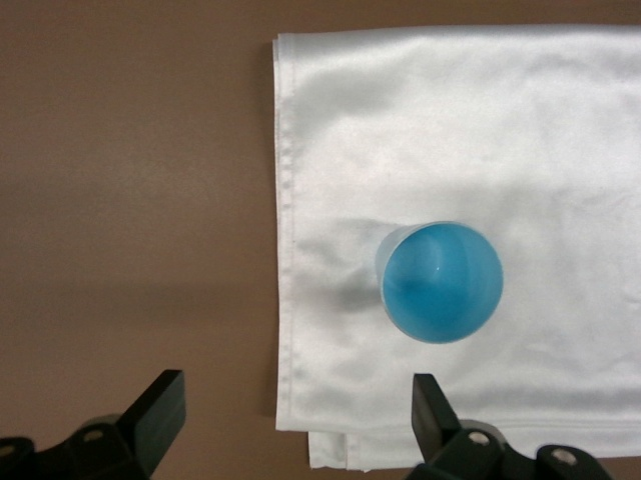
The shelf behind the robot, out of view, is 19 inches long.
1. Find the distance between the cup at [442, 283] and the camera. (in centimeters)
Around 31.0 cm.
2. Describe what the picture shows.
Seen from above, a round blue cup rests on a folded, shiny white cloth on a brown surface, with black gripper fingers at the bottom edge.
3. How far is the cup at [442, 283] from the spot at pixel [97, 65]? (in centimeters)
~31.7 cm
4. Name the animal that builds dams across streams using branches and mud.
The beaver builds dams from branches and mud.
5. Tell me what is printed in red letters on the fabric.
Nothing; the fabric is plain, with no lettering.
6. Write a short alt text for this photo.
A blue cup sits on a folded white cloth between two black gripper fingers.
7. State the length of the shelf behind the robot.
19 inches
